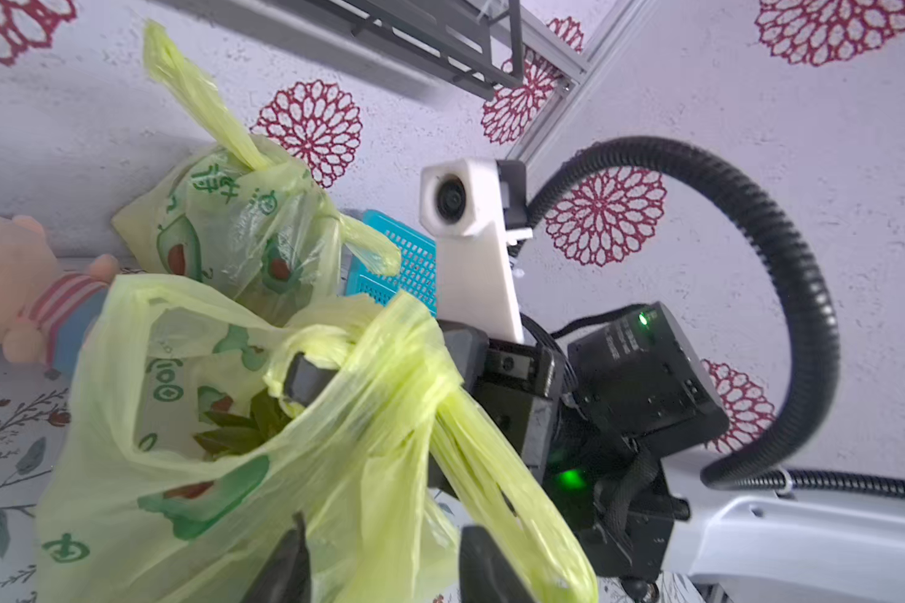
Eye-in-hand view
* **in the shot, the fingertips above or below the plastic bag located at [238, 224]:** below
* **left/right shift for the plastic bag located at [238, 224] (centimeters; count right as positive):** -12
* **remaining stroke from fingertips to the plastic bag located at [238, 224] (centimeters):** 26
